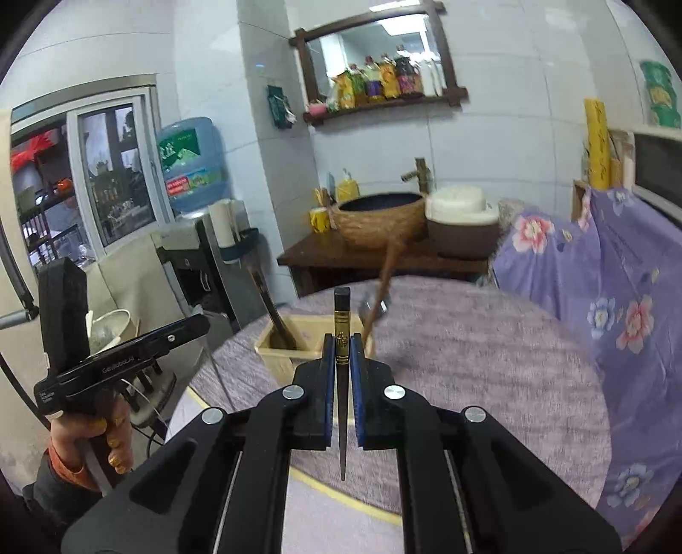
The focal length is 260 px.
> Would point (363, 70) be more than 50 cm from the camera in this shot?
yes
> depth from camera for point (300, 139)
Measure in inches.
44.9
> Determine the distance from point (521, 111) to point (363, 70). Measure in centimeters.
71.4
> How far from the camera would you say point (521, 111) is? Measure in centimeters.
75.8
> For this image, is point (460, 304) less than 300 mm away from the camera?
no
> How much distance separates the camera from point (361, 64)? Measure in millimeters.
928
